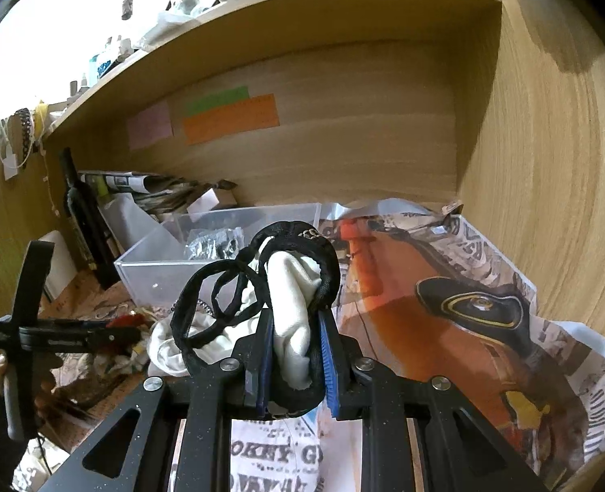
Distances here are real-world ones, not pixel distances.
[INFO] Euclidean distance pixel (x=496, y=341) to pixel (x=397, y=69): 41 cm
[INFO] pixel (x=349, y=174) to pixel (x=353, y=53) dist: 22 cm
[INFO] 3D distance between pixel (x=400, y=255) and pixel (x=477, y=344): 18 cm
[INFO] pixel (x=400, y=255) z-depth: 34 cm
